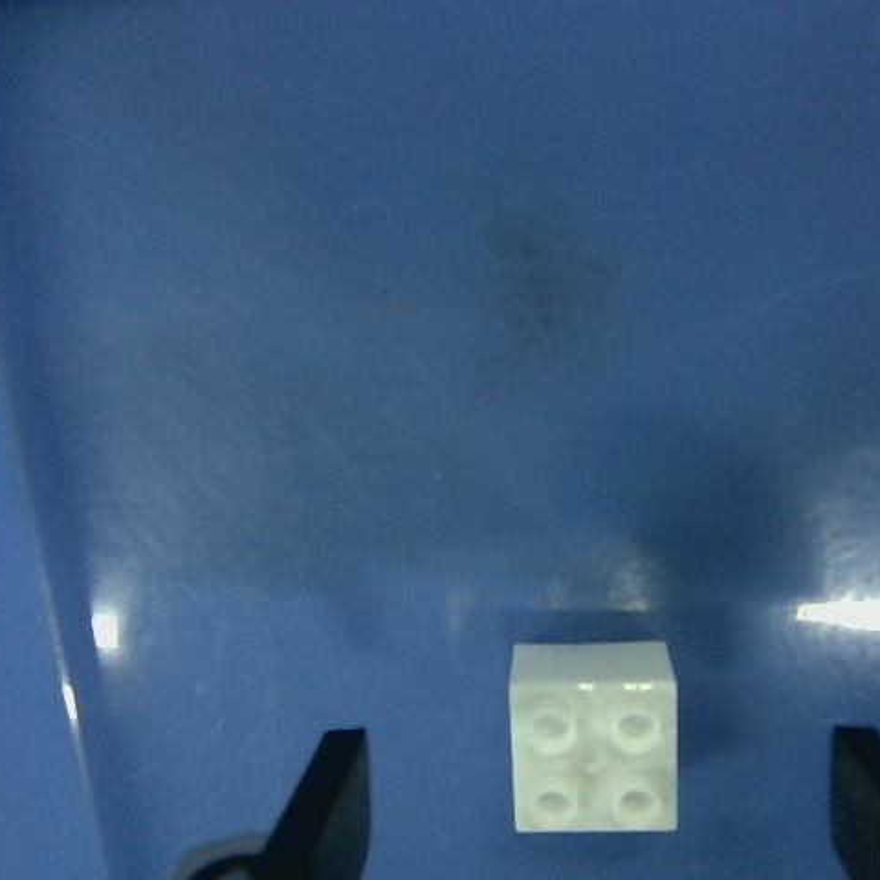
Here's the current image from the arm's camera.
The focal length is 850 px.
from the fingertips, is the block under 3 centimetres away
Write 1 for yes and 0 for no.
1

